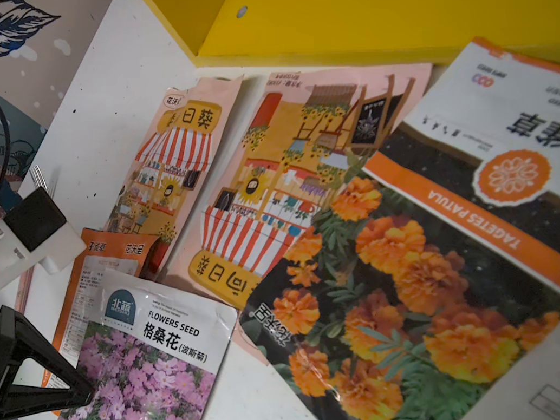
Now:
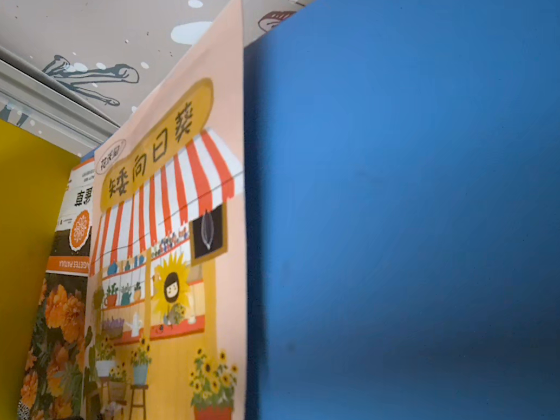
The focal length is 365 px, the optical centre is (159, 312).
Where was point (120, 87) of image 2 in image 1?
out of view
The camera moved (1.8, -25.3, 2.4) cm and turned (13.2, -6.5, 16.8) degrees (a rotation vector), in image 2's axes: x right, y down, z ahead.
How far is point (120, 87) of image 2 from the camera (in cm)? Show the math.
Match in image 1: out of view, so can't triangulate
Estimated depth ≈ 49.3 cm
